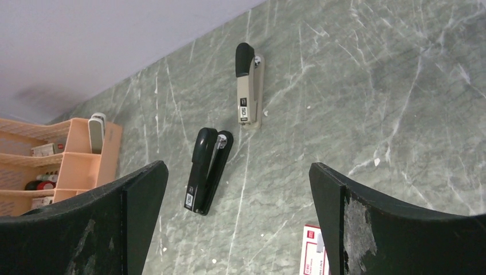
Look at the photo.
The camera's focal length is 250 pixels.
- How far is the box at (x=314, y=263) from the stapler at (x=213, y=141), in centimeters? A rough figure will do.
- 24 cm
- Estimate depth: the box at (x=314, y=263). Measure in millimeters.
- 334 mm
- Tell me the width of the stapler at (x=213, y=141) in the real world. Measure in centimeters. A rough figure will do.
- 6 cm
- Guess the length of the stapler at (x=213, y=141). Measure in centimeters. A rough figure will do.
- 14 cm
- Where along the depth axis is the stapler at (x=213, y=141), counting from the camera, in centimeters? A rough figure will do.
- 42 cm
